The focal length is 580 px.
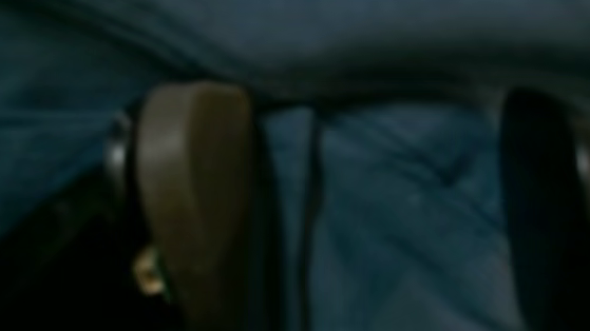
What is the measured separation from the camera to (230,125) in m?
0.098

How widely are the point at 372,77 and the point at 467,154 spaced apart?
24 mm

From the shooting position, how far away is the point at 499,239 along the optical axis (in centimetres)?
10.9

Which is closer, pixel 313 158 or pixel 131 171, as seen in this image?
pixel 131 171

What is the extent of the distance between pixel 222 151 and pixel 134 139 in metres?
0.016

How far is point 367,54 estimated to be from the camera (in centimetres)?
10.5

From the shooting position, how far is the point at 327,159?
11.5 centimetres

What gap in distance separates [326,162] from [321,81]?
17mm

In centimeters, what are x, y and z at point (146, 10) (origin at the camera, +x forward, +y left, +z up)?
(10.7, 2.6, 2.7)

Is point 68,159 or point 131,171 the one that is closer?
point 131,171

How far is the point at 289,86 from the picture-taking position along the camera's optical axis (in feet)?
0.356

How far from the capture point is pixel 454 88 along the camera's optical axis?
108mm

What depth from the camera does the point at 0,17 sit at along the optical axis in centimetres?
11.0

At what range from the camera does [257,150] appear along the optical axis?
0.111 metres

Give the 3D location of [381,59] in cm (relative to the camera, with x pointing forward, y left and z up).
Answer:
(10.6, -1.6, 2.0)

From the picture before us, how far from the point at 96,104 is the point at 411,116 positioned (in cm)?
5.9

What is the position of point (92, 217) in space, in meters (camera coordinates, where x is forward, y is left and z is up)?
(0.078, 0.025, -0.007)

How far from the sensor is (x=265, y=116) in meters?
0.112

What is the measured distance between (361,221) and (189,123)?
0.046 metres

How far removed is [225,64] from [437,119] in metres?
0.041
